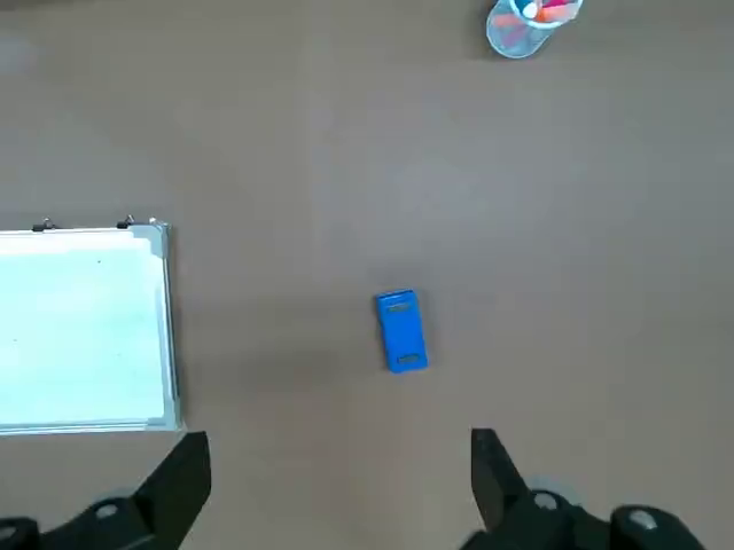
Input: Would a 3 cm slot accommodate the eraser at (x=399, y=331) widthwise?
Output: No.
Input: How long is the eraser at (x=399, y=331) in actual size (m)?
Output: 0.112 m.
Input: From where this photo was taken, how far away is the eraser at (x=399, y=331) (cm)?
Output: 60.3 cm.
